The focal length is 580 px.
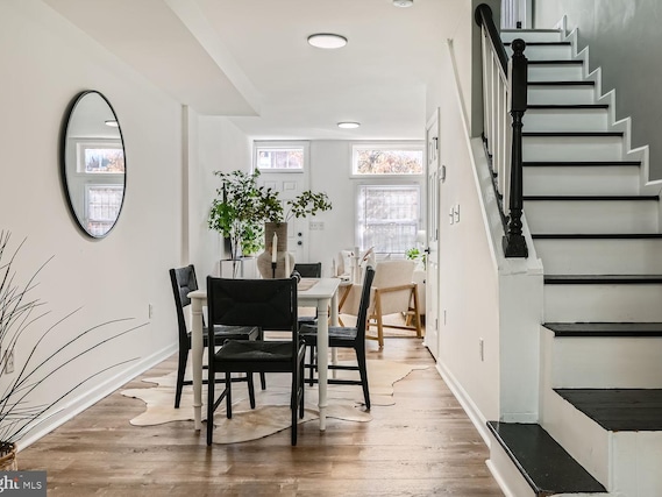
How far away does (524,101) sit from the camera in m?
2.39

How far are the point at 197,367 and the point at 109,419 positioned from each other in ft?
2.14

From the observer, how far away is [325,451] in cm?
275

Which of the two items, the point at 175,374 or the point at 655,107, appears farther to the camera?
the point at 175,374

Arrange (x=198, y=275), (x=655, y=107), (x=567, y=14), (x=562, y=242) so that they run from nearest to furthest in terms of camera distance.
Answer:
(x=562, y=242) → (x=655, y=107) → (x=567, y=14) → (x=198, y=275)

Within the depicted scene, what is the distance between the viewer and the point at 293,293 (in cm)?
273

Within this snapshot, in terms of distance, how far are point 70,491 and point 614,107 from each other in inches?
145

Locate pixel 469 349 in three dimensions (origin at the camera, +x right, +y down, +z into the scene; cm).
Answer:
(78, 57, 327)

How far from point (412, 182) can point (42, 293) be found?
21.8 ft

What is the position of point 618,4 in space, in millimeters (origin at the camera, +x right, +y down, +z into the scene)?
(1870, -1590, 3753)

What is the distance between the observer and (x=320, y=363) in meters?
3.01

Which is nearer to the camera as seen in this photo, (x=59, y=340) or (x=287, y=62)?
(x=59, y=340)

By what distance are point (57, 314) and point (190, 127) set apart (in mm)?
2716

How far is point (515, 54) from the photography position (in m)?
2.39

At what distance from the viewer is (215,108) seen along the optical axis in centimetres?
555

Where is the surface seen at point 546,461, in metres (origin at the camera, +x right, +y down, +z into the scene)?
(0.75, 0.74, 2.00)

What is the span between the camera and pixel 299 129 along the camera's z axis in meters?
8.03

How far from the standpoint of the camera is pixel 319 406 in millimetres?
3056

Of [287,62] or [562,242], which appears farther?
[287,62]

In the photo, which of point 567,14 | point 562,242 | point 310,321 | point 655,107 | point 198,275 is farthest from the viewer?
point 198,275

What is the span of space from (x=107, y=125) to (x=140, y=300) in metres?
1.34

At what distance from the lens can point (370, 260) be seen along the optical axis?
24.2ft

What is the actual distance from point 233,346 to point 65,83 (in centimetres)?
176
